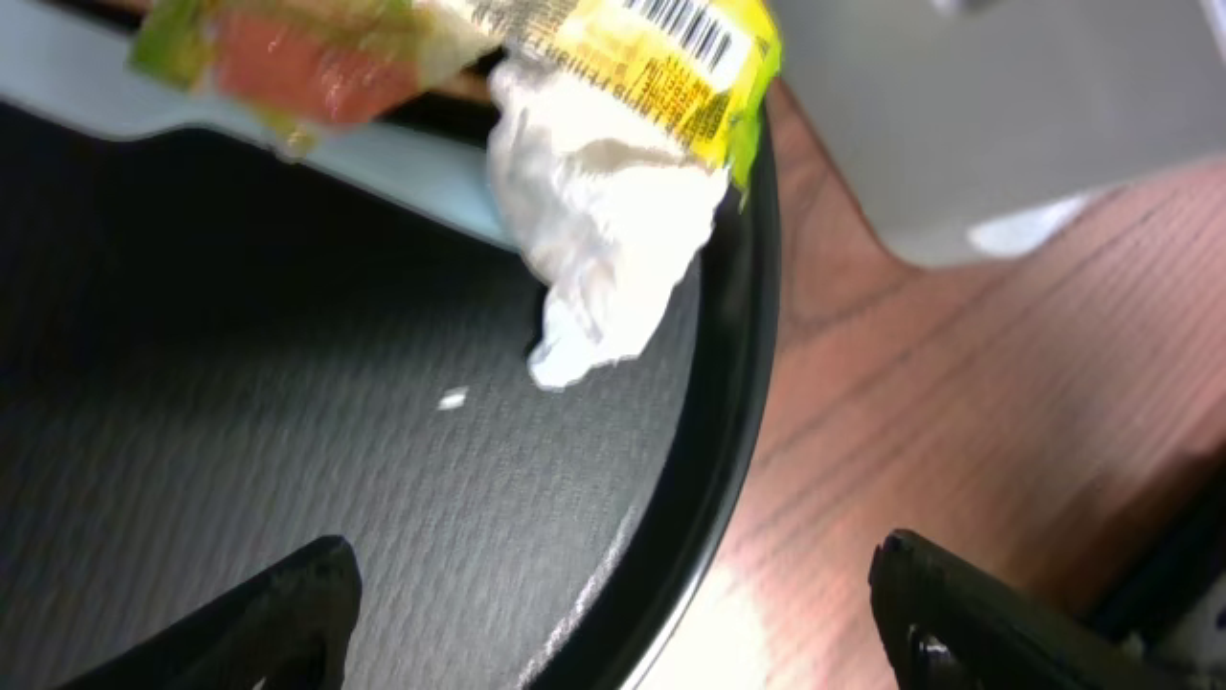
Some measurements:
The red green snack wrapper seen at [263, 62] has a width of 1.5 centimeters.
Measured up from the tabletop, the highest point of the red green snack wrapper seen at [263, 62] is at 3.2 centimeters.
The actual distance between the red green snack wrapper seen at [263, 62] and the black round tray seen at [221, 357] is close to 7.1 centimeters.
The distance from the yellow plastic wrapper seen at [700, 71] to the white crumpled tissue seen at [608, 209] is 3.5 centimeters.
